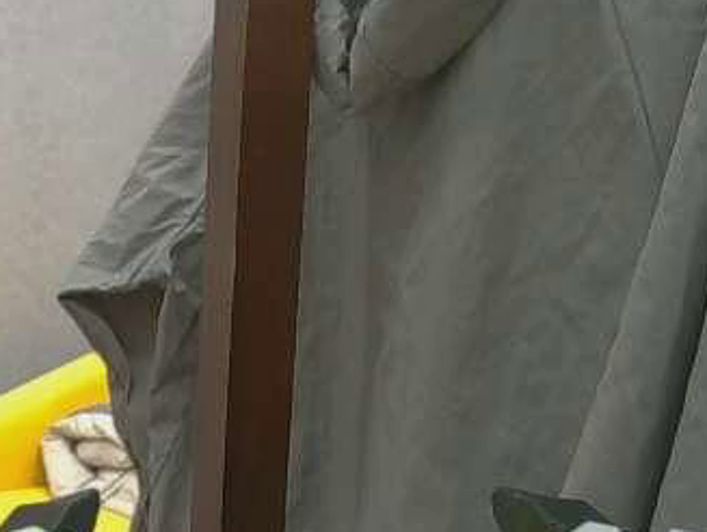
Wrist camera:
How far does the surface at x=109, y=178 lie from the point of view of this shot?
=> around 222.8 centimetres
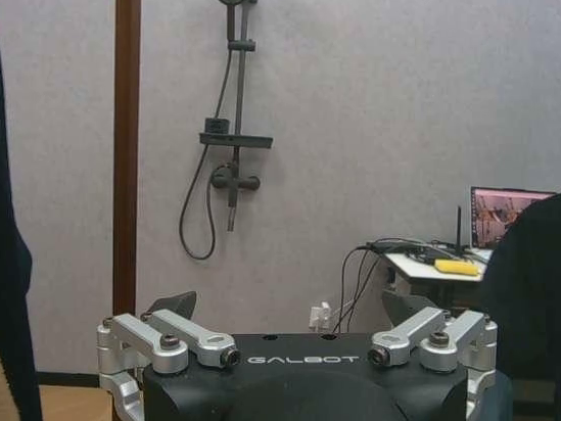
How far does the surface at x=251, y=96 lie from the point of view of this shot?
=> around 161.0 centimetres
